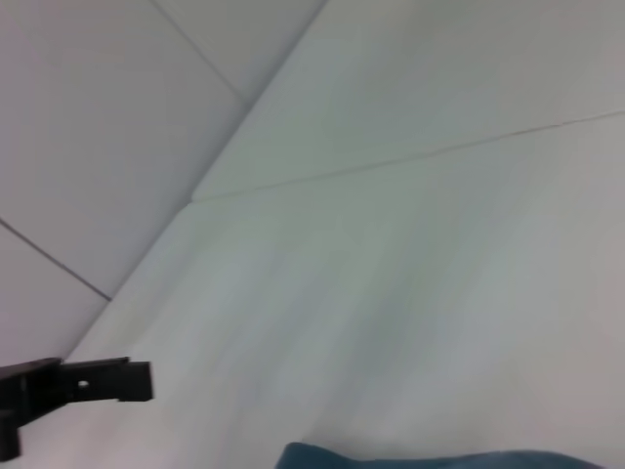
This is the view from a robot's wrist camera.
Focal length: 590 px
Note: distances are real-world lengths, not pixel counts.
> what is distance between the point at <441, 70> and the point at <550, 70>
Somewhere around 14.5 cm.
> Check which of the point at <604, 208> and the point at <250, 332> is farther from the camera.
The point at <250, 332>, it's more distant.
> Please report how much more distance separates the camera from the point at <441, 70> than from the point at <467, 339>.
Looks like 25.0 cm.
> Where along the depth axis is the point at <381, 207>, counting from the camera?
It's roughly 50.6 cm from the lens.
> I'd like the distance from the camera to the point at <550, 70>.
Approximately 47.1 cm.
> How far would I have to move to get from the point at <604, 208> to the point at <467, 339> in a straight line?
~10.9 cm
